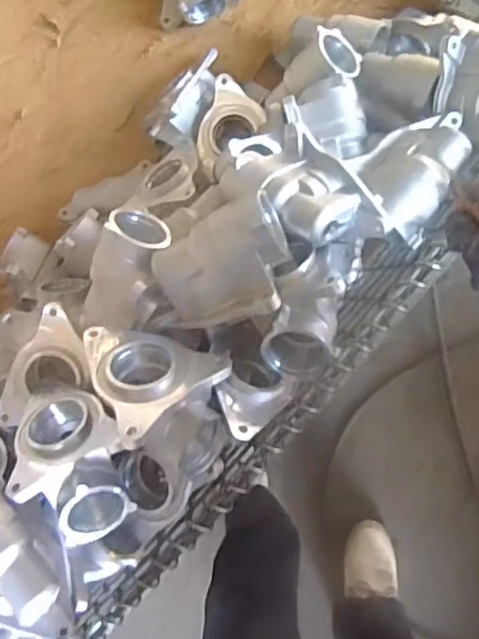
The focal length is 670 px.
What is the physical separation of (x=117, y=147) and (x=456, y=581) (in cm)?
94.1

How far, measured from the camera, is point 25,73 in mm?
1083

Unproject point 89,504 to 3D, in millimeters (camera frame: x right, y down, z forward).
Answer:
(-162, 199, 738)

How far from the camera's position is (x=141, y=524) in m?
0.809

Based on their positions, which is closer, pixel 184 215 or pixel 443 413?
pixel 184 215

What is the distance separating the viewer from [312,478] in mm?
1245

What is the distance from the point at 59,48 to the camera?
1078 mm

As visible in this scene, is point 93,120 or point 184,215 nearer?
point 184,215

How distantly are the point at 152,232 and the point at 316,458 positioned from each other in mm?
635

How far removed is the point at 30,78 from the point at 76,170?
174mm

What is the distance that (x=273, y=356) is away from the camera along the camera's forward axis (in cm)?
71.4

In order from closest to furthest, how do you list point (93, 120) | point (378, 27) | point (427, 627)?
point (378, 27), point (93, 120), point (427, 627)

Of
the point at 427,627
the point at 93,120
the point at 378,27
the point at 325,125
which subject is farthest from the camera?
the point at 427,627

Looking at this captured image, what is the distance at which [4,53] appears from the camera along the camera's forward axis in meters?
1.086

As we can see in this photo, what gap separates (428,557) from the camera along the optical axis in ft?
4.078

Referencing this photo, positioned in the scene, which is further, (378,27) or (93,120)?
(93,120)

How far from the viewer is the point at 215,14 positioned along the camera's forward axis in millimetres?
1055

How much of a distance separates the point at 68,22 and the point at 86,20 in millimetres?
30

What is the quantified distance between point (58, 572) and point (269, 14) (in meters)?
0.867

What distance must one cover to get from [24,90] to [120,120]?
17.0cm

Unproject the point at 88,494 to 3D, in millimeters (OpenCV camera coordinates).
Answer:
(-156, 180, 708)

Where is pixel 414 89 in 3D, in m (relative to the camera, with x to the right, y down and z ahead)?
(0.226, -0.297, 0.859)

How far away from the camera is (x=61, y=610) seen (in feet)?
2.408
